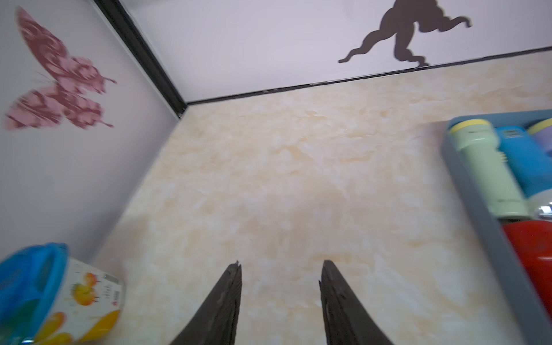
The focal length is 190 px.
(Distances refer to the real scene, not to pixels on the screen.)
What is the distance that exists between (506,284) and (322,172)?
0.691 feet

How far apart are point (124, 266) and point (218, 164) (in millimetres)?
198

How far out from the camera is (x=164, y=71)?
1.685ft

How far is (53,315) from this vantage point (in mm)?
186

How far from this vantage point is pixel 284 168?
0.325m

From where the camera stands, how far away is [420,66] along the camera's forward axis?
0.438 metres

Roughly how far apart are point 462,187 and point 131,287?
1.460ft

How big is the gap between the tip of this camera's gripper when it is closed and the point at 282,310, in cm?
14.9

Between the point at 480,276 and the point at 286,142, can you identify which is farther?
the point at 286,142

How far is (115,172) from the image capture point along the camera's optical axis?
41.2cm

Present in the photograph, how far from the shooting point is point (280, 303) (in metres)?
0.213

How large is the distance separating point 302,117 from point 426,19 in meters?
0.306

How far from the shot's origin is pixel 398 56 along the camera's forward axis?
43.3 cm

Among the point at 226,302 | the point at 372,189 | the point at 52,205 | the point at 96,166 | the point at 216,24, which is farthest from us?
the point at 216,24

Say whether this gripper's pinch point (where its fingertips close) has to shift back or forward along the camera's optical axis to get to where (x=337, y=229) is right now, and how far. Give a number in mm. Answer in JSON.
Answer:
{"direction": "forward", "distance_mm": 152}

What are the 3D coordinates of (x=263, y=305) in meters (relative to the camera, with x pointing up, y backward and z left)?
(-0.146, -0.216, 0.016)

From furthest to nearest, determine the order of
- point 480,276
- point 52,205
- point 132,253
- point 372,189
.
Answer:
1. point 52,205
2. point 132,253
3. point 372,189
4. point 480,276

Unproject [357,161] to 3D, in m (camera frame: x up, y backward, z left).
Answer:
(0.007, -0.301, -0.125)

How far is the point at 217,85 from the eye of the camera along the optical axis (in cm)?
52.7

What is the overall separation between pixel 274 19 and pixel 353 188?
1.200 feet

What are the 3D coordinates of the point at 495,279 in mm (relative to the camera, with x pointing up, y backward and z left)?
(-103, -187, -211)

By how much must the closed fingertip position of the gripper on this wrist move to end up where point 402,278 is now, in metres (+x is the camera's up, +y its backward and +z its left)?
(-0.060, -0.107, -0.131)

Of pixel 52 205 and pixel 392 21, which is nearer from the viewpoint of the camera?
pixel 52 205

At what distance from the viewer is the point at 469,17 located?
375 mm

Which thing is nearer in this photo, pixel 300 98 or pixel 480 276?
pixel 480 276

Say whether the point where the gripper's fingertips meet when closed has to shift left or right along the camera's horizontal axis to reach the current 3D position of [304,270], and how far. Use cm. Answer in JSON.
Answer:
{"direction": "right", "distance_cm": 3.1}

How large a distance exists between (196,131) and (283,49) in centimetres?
26.9
